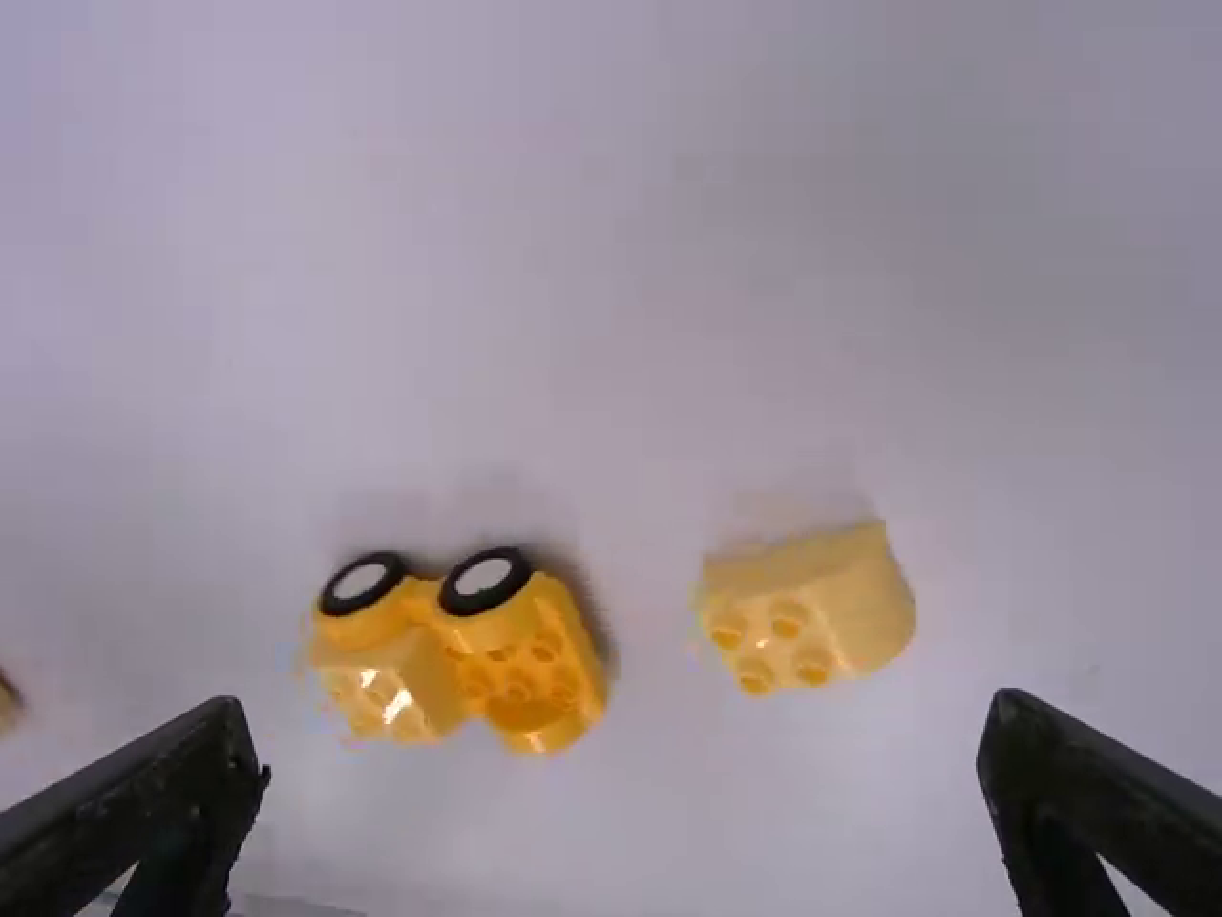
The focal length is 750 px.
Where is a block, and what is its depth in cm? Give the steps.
Location: (804, 608)
Edge pixels: (701, 628), (909, 589)
Size in the image = √((909 − 701)² + (628 − 589)²) = 212 px
Actual size ≈ 5.2 cm
Distance = focal length × actual size / size in the image = 750 × 5.2 / 212 = 18.4 cm
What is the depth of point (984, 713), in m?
0.199
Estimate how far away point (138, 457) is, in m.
0.262
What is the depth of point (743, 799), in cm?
25.1
